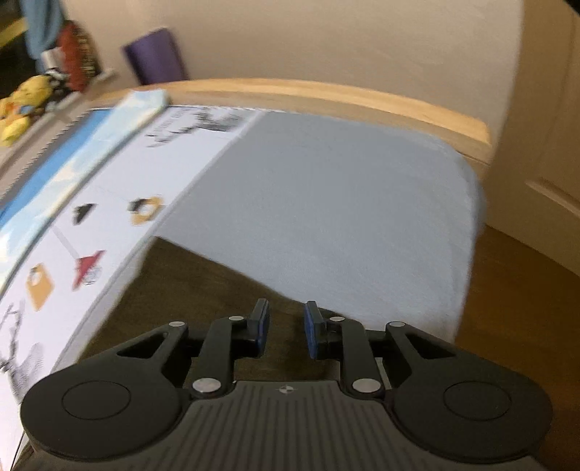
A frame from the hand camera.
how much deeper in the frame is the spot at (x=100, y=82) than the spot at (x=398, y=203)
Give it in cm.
59.8 centimeters.

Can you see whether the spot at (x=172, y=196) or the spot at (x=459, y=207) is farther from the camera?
The spot at (x=172, y=196).

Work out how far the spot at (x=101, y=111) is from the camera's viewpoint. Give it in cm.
81.8 centimeters.

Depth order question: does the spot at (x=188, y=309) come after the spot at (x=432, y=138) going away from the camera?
No.

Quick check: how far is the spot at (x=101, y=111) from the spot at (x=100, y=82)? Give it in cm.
27.2 centimeters.

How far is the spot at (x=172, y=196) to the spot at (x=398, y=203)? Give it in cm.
30.7 centimeters.

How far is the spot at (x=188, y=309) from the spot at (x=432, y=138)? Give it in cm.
39.1 centimeters.

